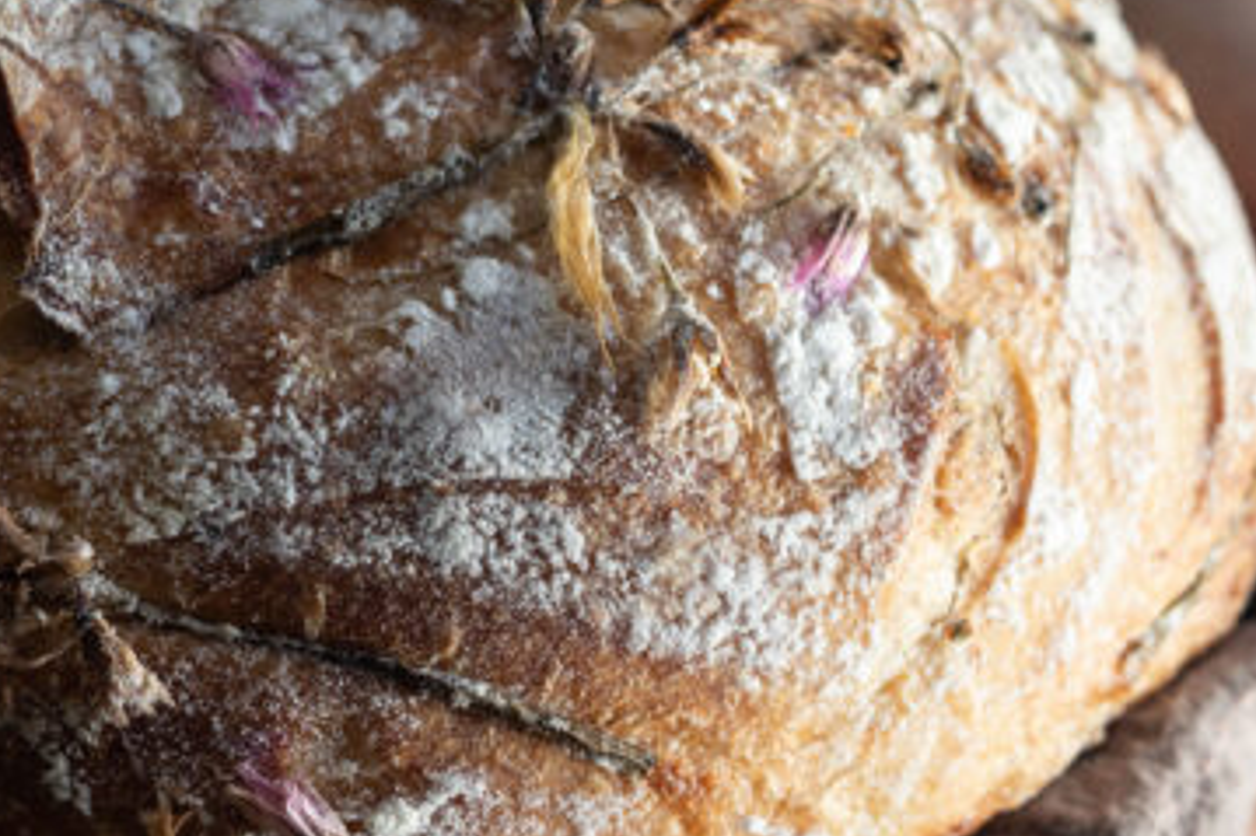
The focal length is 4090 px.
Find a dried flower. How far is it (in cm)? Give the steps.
Position in the image: (579, 225)
Edge pixels: (568, 117), (603, 341)
Size in pixels = √((603 - 568)² + (341 - 117)²) = 227 px
True size ≈ 2.7 cm
Depth = focal length × true size / size in pixels = 4090 × 2.7 / 227 = 48.6 cm
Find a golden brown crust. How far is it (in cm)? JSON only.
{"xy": [327, 344], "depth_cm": 49.3}
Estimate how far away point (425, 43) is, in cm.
51.1
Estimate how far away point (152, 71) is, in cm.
50.8
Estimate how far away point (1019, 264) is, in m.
0.52
